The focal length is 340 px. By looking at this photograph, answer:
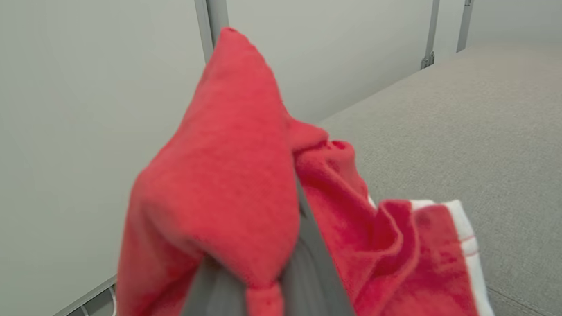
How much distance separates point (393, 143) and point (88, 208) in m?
0.57

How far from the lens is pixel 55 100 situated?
538 millimetres

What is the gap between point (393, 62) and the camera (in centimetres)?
131.9

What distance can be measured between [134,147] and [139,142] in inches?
0.53

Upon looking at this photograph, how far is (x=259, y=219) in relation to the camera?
0.229 ft

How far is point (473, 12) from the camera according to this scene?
132.1cm

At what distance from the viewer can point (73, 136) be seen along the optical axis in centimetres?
57.8

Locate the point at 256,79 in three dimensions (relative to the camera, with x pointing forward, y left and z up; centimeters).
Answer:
(9.1, 0.7, 2.1)

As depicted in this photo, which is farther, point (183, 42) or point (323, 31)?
point (323, 31)

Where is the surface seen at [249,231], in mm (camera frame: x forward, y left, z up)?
(68, 6, -15)

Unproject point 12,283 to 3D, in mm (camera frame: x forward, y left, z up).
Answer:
(583, 475, -222)

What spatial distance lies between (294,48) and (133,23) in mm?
438

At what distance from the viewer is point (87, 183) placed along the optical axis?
2.045 feet

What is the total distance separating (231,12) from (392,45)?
0.77 meters

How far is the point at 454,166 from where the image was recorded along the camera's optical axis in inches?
19.20

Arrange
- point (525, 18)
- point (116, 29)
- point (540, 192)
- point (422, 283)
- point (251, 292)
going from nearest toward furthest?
point (251, 292), point (422, 283), point (540, 192), point (116, 29), point (525, 18)

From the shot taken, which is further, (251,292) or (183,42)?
(183,42)

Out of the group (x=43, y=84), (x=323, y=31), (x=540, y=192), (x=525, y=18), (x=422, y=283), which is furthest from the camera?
(x=525, y=18)

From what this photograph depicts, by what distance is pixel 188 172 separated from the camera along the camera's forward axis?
76 millimetres

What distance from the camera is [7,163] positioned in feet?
1.70

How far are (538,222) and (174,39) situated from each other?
649 mm

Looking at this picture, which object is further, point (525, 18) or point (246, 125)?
point (525, 18)

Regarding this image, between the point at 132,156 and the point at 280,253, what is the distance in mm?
673
